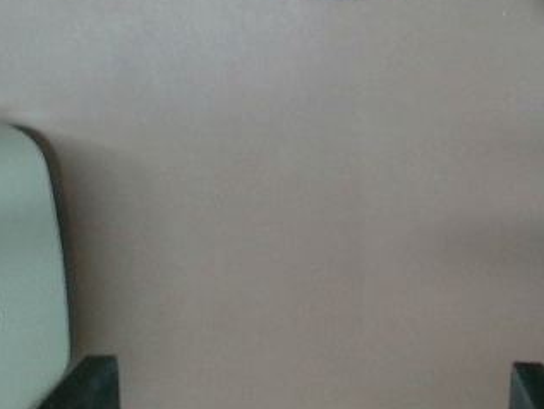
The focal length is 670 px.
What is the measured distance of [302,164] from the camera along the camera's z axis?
1.935ft

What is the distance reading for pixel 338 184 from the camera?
58.8 cm

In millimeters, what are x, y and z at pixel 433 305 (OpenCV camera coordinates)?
(145, 90, 592)

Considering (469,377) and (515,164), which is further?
(469,377)

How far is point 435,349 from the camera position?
600mm

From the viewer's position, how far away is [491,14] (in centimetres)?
53.5

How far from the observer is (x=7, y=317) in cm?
54.8

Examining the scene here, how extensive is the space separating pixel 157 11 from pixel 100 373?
0.487m

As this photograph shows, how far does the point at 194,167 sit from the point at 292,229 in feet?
0.340

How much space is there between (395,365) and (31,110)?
40.2 cm

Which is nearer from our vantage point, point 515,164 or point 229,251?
point 515,164

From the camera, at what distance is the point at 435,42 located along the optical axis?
1.799 ft

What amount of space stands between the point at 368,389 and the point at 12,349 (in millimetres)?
300

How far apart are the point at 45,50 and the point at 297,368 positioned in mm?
367

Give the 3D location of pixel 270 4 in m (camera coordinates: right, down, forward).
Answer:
(-0.001, -0.173, 0.568)

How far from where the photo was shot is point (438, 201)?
57.4cm

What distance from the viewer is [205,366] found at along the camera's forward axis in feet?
2.113

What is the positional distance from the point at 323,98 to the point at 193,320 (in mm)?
237

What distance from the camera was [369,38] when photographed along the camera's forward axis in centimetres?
55.8

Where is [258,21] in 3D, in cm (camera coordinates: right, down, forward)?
(-1.2, -15.9, 57.3)
